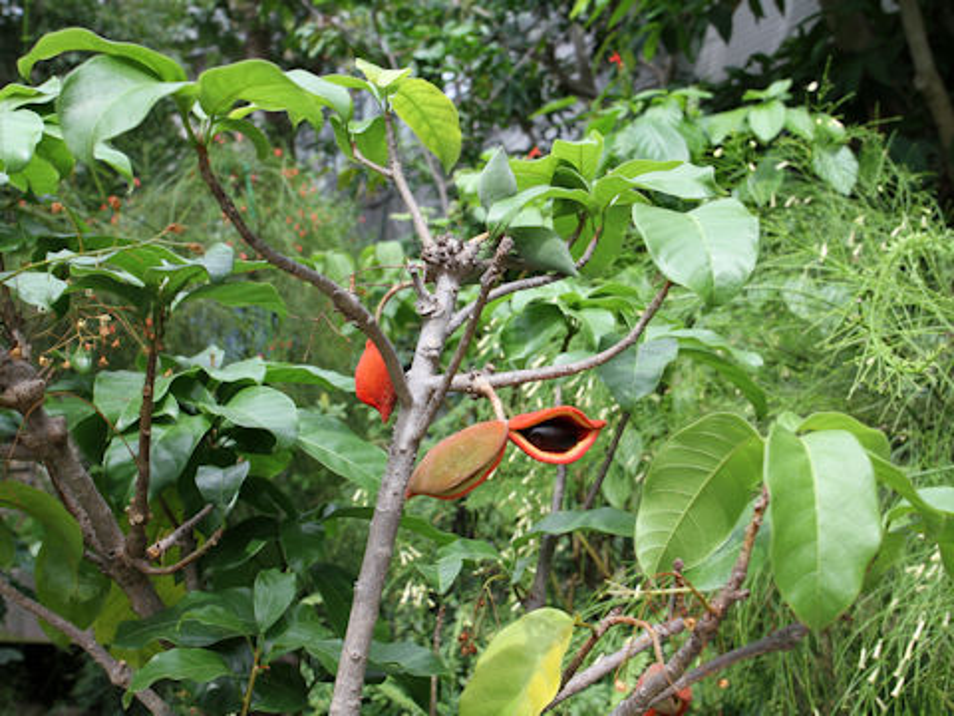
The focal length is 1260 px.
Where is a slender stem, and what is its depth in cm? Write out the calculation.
Pixel: (311, 277)
Edge pixels: (195, 150), (410, 394)
Apparent size = √((410 − 195)² + (394 − 150)²) = 325 px
Real size ≈ 20.8 cm
Depth = focal length × real size / apparent size = 1260 × 20.8 / 325 = 80.6 cm
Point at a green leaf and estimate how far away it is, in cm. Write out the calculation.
Pixel: (819, 520)
Edge pixels: (817, 432), (823, 627)
Apparent size = √((823 − 817)² + (627 − 432)²) = 195 px
Real size ≈ 11.3 cm
Depth = focal length × real size / apparent size = 1260 × 11.3 / 195 = 73.0 cm
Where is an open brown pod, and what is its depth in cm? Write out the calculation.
Pixel: (460, 462)
Edge pixels: (408, 496), (505, 430)
Apparent size = √((505 − 408)² + (496 − 430)²) = 117 px
Real size ≈ 7.8 cm
Depth = focal length × real size / apparent size = 1260 × 7.8 / 117 = 84.0 cm
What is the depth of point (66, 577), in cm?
103.1
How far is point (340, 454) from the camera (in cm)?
108.5
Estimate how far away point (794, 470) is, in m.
0.75
